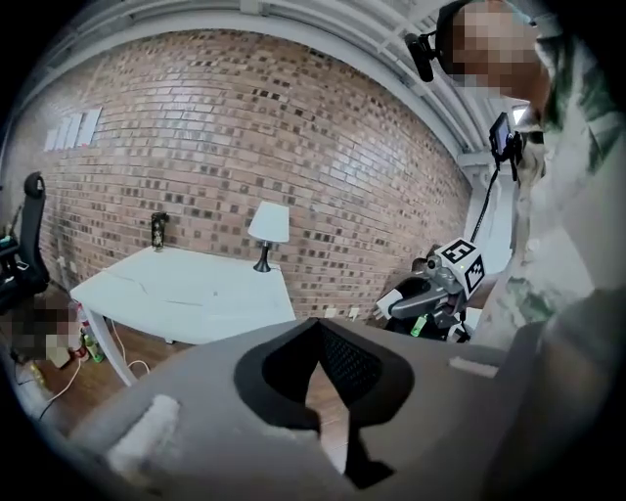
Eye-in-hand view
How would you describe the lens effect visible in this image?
Strong fisheye distortion with dark corners

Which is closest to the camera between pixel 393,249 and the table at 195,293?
Looking at pixel 393,249 and the table at 195,293, the camera sits closer to the table at 195,293.

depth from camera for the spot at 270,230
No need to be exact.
The distance from the camera to the spot at 270,230 comes out to 66 centimeters.

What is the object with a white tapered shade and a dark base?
A table lamp

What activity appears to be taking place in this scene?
Possibly a person handling robotic gripper equipment

